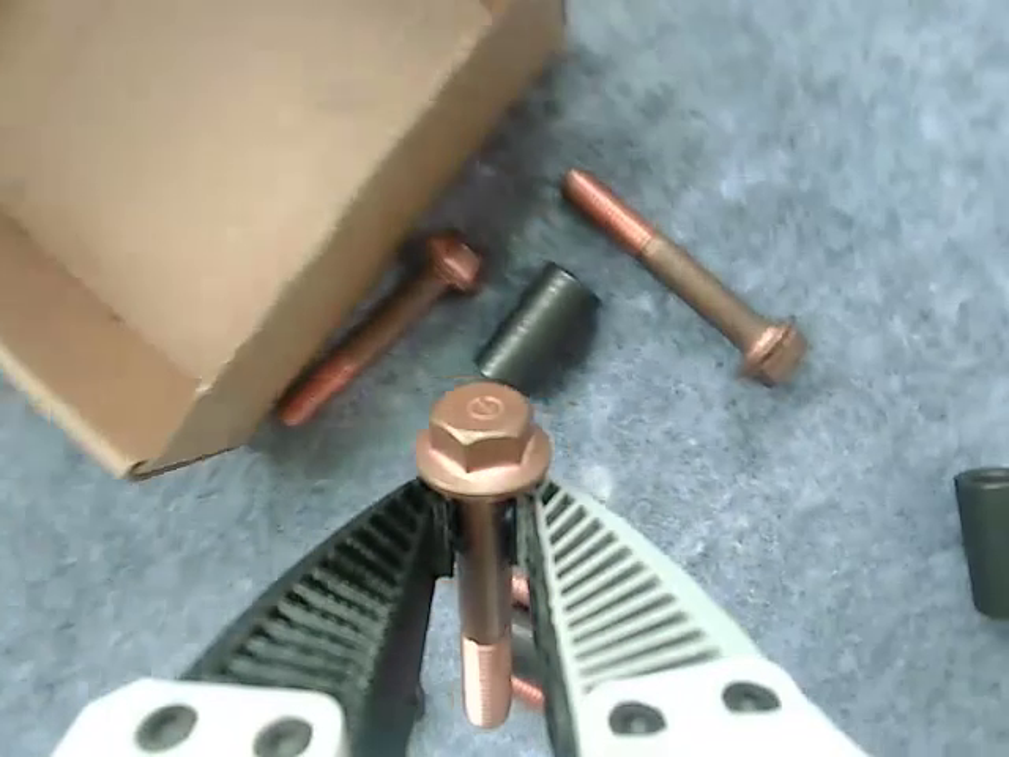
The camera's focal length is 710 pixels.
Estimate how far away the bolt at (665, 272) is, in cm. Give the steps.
Actual size ~ 6.6 cm
Endpoints: (585, 213), (794, 367)
Size in the image = sqrt((794 - 585)**2 + (367 - 213)**2) = 260 px
Distance from the camera = focal length * actual size / size in the image = 710 * 6.6 / 260 = 18.0 cm
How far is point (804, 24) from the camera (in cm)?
17.8
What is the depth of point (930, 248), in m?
0.180
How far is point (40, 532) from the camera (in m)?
0.229
